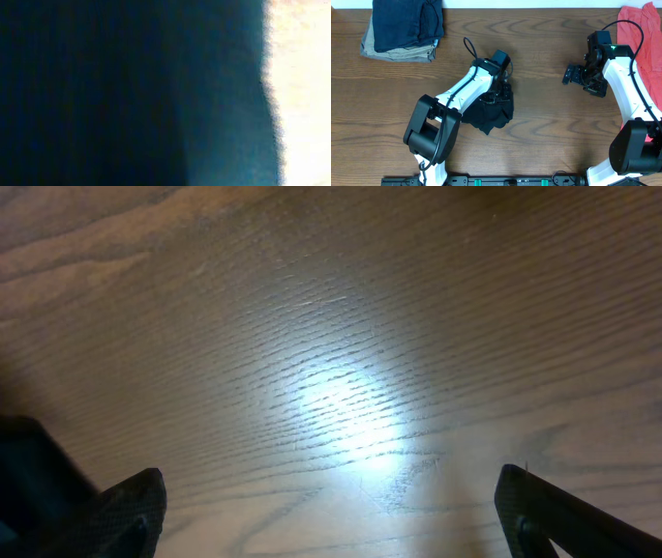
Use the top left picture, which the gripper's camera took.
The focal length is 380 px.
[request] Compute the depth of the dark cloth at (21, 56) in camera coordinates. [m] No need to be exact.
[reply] Approximately 0.10 m.
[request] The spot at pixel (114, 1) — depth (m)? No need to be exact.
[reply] It's 0.10 m away.
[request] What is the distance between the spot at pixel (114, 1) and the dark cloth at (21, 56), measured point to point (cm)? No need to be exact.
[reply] My estimate is 3 cm.
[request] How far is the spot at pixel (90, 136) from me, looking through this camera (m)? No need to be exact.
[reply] That's 0.12 m.
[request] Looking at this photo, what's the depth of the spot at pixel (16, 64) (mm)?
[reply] 104 mm or so.
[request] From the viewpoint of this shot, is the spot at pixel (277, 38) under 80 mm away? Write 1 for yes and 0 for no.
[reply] 0
